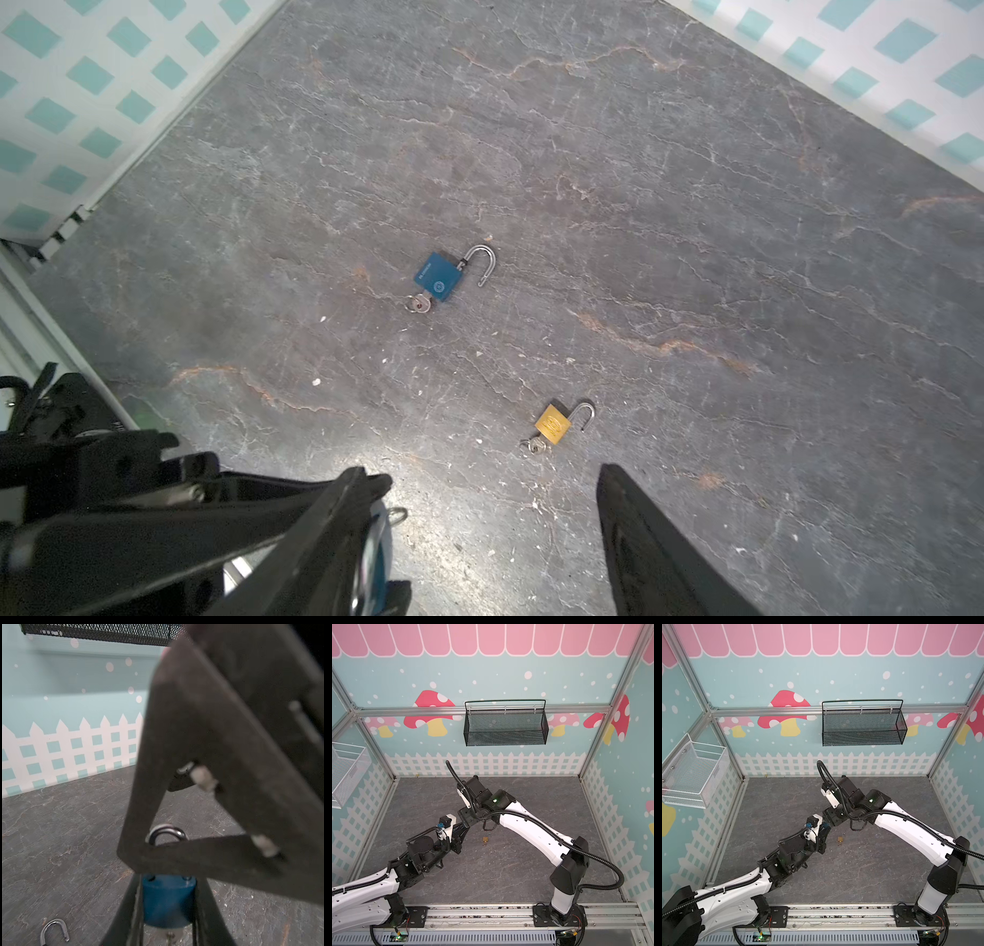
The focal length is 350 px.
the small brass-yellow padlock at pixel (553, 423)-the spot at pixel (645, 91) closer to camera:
the small brass-yellow padlock at pixel (553, 423)
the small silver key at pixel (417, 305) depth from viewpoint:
34.9 centimeters
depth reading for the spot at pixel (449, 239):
36.6 centimeters
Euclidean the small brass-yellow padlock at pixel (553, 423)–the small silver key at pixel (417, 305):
16.9 centimeters
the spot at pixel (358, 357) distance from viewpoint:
35.0 centimeters
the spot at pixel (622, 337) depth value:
33.4 centimeters
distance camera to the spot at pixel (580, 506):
31.1 centimeters
